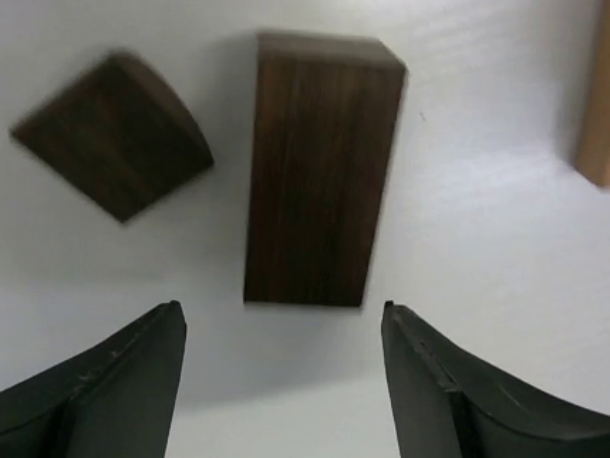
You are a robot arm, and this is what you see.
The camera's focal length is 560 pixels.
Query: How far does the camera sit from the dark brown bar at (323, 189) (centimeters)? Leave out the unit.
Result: 12.2
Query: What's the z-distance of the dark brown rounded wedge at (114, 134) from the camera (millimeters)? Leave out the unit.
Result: 125
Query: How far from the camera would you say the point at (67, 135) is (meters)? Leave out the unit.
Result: 0.124
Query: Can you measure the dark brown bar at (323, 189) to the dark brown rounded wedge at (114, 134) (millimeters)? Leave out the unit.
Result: 49
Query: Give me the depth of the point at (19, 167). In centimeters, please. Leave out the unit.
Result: 14.4
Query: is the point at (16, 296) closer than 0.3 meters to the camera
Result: Yes.
